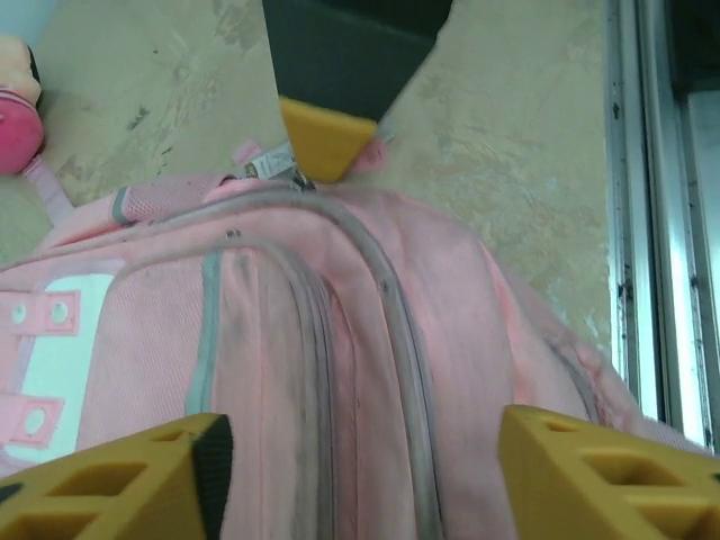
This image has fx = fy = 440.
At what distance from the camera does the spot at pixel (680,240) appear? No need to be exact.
0.24 metres

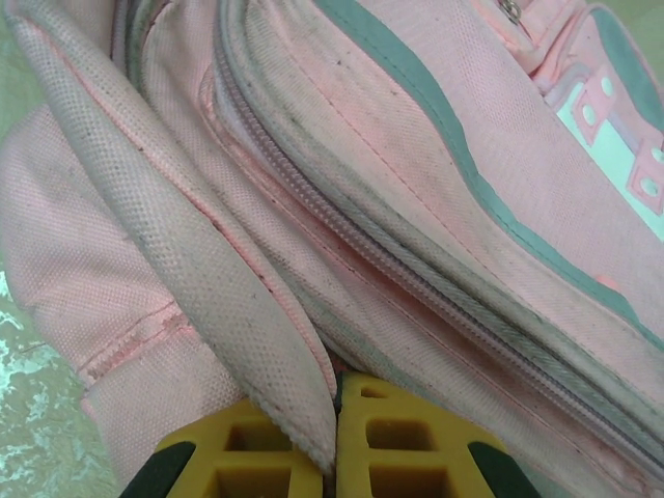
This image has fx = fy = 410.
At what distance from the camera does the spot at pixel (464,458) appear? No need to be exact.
0.06 metres

